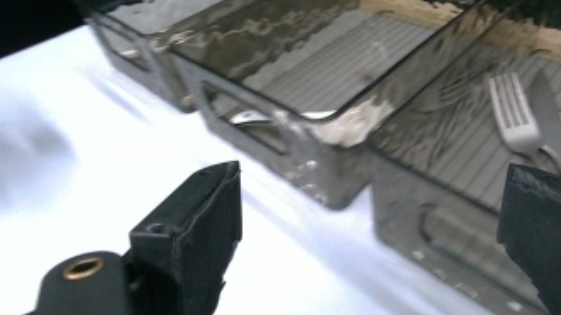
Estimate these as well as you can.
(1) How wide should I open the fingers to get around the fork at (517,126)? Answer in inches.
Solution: 1.0 inches
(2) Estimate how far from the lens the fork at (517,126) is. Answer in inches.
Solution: 10.2 inches
